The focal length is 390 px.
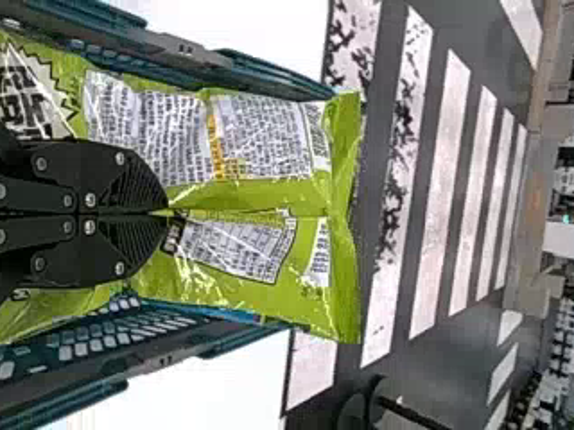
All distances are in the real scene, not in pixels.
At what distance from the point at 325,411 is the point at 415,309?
119.7cm

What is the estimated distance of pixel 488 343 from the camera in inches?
209.48

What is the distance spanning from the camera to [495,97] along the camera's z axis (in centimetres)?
393.8

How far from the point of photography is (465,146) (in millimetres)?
3411

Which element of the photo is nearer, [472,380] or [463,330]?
[463,330]

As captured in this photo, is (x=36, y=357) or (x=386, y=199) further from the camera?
(x=386, y=199)

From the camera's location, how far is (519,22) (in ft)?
13.937

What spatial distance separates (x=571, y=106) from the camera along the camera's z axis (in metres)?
5.311

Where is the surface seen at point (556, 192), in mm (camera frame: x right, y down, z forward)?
(5365, -446, 7641)

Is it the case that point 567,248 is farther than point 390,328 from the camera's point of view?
Yes

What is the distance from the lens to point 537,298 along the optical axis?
18.366ft

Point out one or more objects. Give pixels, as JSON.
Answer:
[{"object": "bag", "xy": [345, 180]}]

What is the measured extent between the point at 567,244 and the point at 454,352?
4.735 metres

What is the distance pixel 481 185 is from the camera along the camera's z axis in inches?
155.99

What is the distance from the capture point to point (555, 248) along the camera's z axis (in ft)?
23.684

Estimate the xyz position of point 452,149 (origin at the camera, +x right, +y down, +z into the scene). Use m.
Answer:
(1.370, -0.542, 3.195)

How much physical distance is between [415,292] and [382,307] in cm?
53.1

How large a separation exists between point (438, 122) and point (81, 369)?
303.9 centimetres
